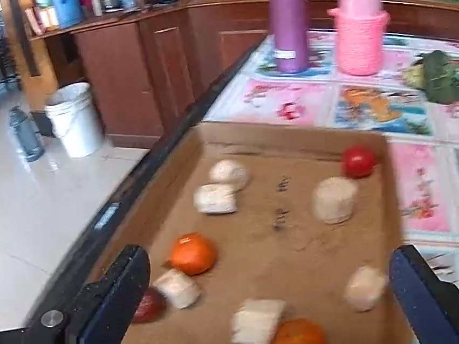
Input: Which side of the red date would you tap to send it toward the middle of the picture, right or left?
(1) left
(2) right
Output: (1)
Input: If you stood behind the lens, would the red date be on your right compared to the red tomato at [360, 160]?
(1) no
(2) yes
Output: (1)
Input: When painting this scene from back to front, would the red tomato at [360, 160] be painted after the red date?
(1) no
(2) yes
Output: (1)
